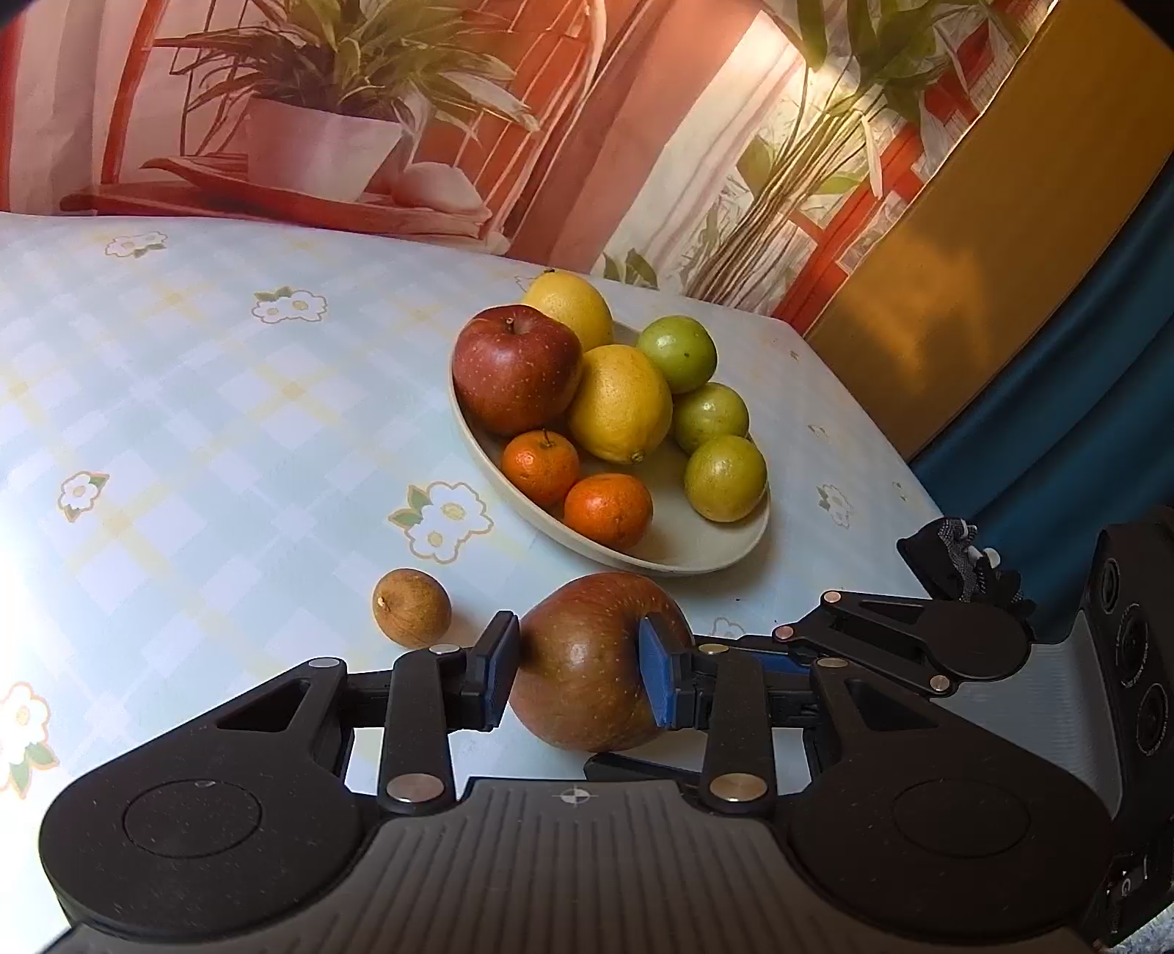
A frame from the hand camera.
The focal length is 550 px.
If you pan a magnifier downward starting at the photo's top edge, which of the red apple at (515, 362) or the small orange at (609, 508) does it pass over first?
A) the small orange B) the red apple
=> B) the red apple
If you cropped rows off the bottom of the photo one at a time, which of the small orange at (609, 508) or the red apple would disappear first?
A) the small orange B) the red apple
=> A) the small orange
